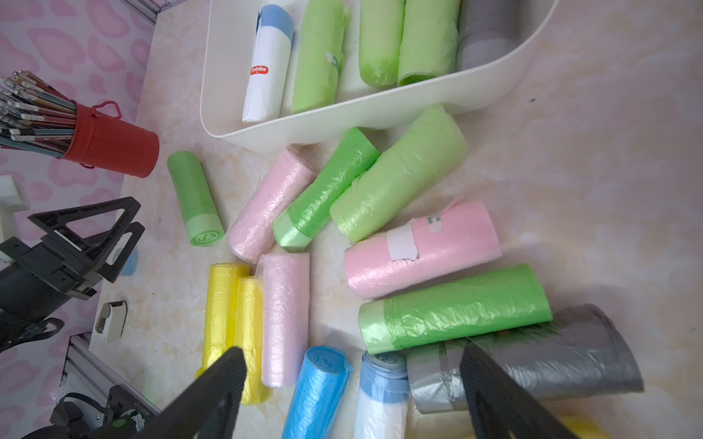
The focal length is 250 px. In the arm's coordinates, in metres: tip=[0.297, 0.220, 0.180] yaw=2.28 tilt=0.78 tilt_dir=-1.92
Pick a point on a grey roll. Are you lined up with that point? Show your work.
Grey roll: at (567, 357)
Where the gripper would land, going straight down: (416, 313)
Error right in the picture ≈ 0.099 m
Error up in the picture ≈ -0.020 m
Picture right, in the arm's axes = (cos(yaw), sin(yaw)) = (cos(2.28), sin(2.28)) = (-0.651, 0.759)
Picture up, in the arm's axes = (-sin(yaw), cos(yaw)) = (-0.759, -0.651)
Move = error right · picture right + error up · picture up = 0.099 · (-0.651, 0.759) + (-0.020) · (-0.759, -0.651) = (-0.049, 0.088) m
New position = tip + move = (0.297, 0.220) + (-0.049, 0.088) = (0.248, 0.308) m
Length of the move = √((-0.049)² + 0.088²) = 0.101 m
Lined up (within 0.02 m)? 0.101 ≥ 0.02, so no
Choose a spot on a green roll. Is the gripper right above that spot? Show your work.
Green roll: at (496, 300)
Where the gripper would land, going straight down: (416, 313)
Error right in the picture ≈ 0.060 m
Error up in the picture ≈ 0.012 m
Picture right, in the arm's axes = (cos(yaw), sin(yaw)) = (cos(2.28), sin(2.28)) = (-0.651, 0.759)
Picture up, in the arm's axes = (-sin(yaw), cos(yaw)) = (-0.759, -0.651)
Move = error right · picture right + error up · picture up = 0.060 · (-0.651, 0.759) + 0.012 · (-0.759, -0.651) = (-0.048, 0.038) m
New position = tip + move = (0.297, 0.220) + (-0.048, 0.038) = (0.249, 0.258) m
Length of the move = √((-0.048)² + 0.038²) = 0.061 m
Lined up (within 0.02 m)? 0.061 ≥ 0.02, so no
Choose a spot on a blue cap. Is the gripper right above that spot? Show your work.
Blue cap: at (274, 17)
Where the gripper would land, going straight down: (416, 313)
Error right in the picture ≈ -0.156 m
Error up in the picture ≈ 0.330 m
Picture right, in the arm's axes = (cos(yaw), sin(yaw)) = (cos(2.28), sin(2.28)) = (-0.651, 0.759)
Picture up, in the arm's axes = (-sin(yaw), cos(yaw)) = (-0.759, -0.651)
Move = error right · picture right + error up · picture up = -0.156 · (-0.651, 0.759) + 0.330 · (-0.759, -0.651) = (-0.149, -0.333) m
New position = tip + move = (0.297, 0.220) + (-0.149, -0.333) = (0.148, -0.113) m
Length of the move = √((-0.149)² + (-0.333)²) = 0.365 m
Lined up (within 0.02 m)? 0.365 ≥ 0.02, so no
